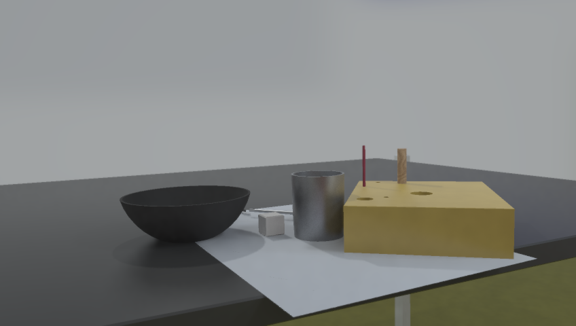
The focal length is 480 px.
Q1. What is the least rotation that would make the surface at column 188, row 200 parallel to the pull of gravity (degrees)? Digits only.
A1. 30

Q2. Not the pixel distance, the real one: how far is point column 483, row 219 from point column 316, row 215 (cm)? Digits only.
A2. 20

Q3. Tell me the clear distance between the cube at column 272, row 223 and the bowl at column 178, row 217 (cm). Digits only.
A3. 2

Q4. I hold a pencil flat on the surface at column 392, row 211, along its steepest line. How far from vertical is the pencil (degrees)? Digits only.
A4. 0

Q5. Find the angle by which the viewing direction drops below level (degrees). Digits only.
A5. 5

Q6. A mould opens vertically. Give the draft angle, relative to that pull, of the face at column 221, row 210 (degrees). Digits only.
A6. 23

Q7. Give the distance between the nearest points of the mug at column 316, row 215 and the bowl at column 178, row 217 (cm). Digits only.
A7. 6

